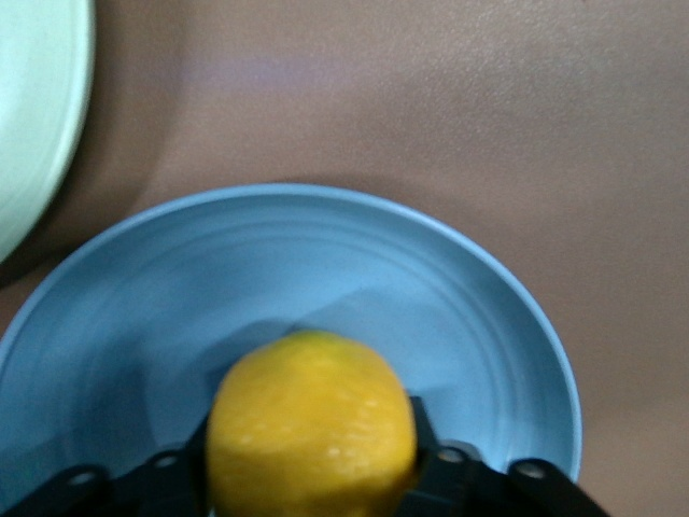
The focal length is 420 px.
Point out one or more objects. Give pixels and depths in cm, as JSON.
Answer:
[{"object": "yellow lemon", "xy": [311, 415], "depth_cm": 10.1}]

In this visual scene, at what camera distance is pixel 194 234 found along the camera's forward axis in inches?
4.90

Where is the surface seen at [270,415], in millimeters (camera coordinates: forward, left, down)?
(102, 19, 38)

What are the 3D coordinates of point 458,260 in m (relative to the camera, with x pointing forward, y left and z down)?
(0.128, -0.034, 0.000)

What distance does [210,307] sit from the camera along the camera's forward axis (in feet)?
0.453

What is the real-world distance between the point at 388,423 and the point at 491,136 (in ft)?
0.309

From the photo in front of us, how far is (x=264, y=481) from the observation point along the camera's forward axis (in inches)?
3.79

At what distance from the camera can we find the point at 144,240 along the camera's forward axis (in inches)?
4.76

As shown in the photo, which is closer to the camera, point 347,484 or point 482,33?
point 347,484

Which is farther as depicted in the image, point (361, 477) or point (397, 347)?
point (397, 347)

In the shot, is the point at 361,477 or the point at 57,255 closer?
the point at 361,477

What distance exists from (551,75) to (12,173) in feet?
0.532

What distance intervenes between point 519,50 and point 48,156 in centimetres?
14.0

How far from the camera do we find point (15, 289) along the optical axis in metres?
0.142

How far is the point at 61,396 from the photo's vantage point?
5.28 inches

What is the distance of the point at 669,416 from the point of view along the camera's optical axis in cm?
16.6

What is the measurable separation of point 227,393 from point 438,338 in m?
0.071

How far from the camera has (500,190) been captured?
139 millimetres
